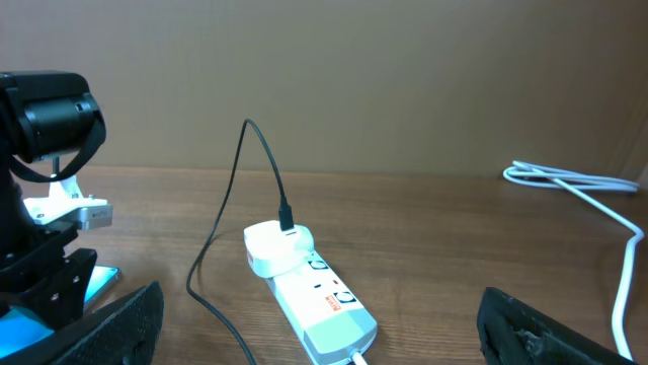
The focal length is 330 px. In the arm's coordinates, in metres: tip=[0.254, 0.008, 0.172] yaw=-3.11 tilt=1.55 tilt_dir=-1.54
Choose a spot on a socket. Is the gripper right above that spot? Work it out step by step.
Socket: at (319, 303)
Spot straight below the gripper: below the picture
Error right in the picture: about 0.000 m
Error up in the picture: about 0.157 m
Picture right, in the arm's axes = (cos(yaw), sin(yaw)) = (cos(-3.11), sin(-3.11)) = (-1.000, -0.032)
Picture up, in the arm's axes = (-sin(yaw), cos(yaw)) = (0.032, -1.000)
Move = error right * picture right + error up * picture up = 0.000 * (-1.000, -0.032) + 0.157 * (0.032, -1.000) = (0.005, -0.157) m
New position = tip + move = (0.254, 0.008) + (0.005, -0.157) = (0.259, -0.149) m
Distance to move = sqrt(0.005^2 + (-0.157)^2) = 0.157 m
Lined up (within 0.02 m)? 0.157 >= 0.02, so no
